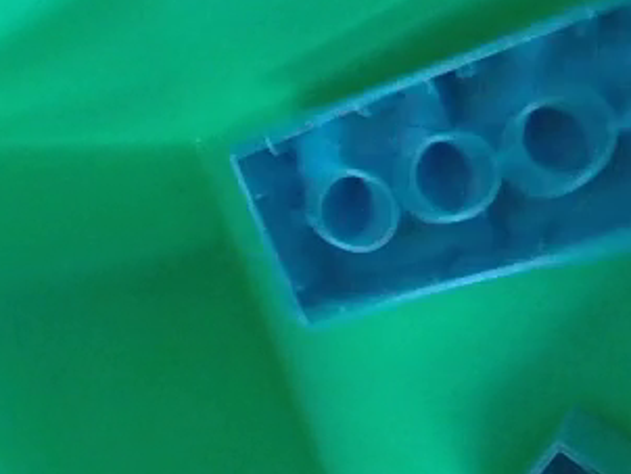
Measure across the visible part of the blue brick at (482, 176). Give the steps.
Real span ~ 3.1 cm
Endpoints: (439, 66), (518, 268)
Apparent span = sqrt((518 - 439)**2 + (268 - 66)**2) = 217 px
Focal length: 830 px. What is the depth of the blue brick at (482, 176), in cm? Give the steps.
Distance from the camera = focal length * real span / apparent span = 830 * 3.1 / 217 = 11.9 cm
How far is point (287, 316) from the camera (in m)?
0.164
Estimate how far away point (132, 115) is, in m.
0.136
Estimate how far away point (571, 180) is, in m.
0.110
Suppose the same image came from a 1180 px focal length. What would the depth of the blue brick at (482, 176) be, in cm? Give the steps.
Distance from the camera = focal length * real span / apparent span = 1180 * 3.1 / 217 = 16.9 cm
